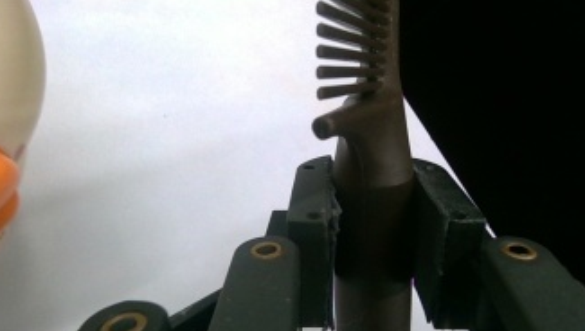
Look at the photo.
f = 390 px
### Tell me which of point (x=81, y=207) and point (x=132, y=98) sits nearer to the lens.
point (x=81, y=207)

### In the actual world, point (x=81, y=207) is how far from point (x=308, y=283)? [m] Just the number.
0.130

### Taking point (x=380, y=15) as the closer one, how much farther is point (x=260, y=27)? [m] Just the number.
0.216

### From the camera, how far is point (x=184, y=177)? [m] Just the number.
0.204

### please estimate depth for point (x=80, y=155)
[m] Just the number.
0.179

